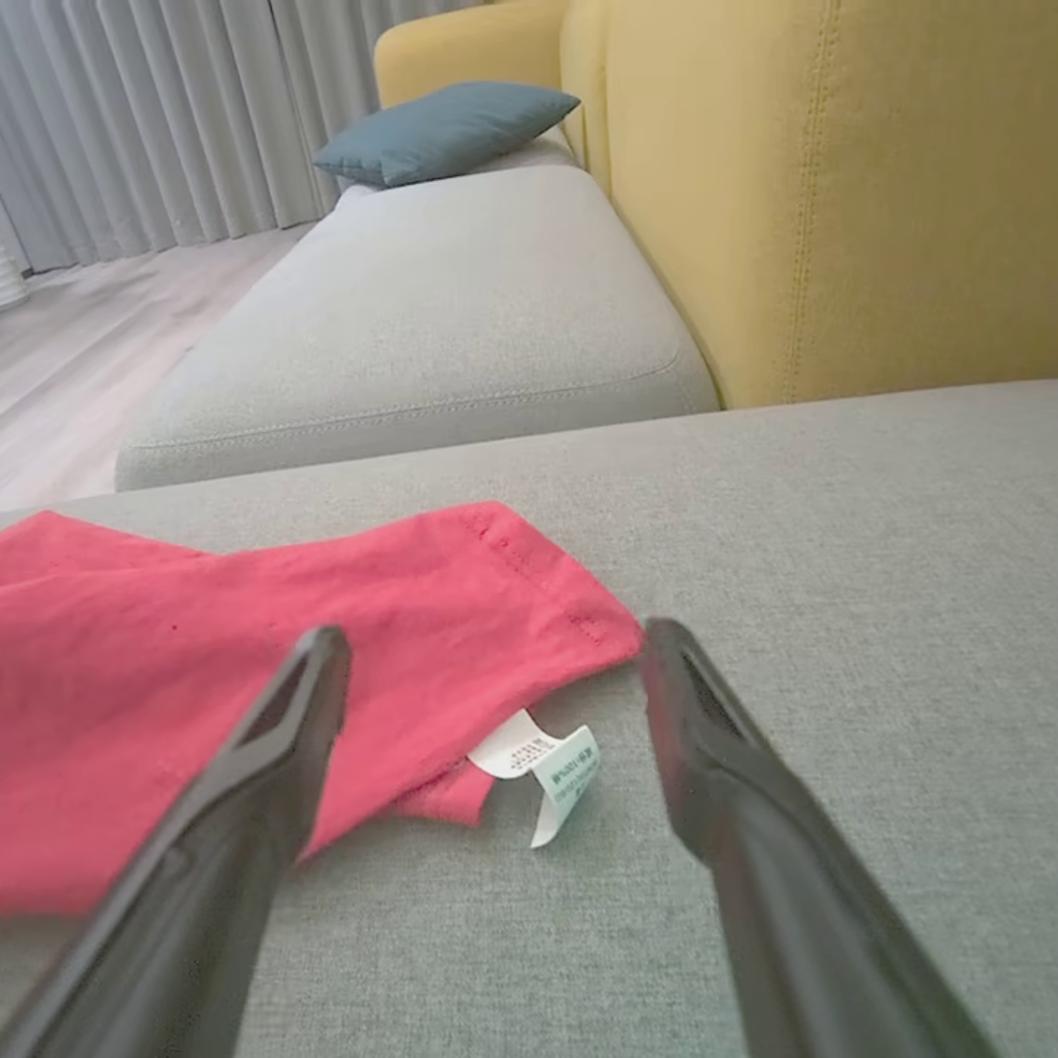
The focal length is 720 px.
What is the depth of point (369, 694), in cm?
24.1
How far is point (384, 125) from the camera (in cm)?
162.1
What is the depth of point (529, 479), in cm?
38.8
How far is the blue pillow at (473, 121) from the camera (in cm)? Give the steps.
Physical span: about 53.7 cm
Endpoints: (333, 174), (557, 91)
Apparent span = sqrt((557 - 333)^2 + (174 - 91)^2) = 239 px
Depth = focal length * physical span / apparent span = 720 * 53.7 / 239 = 161.8 cm
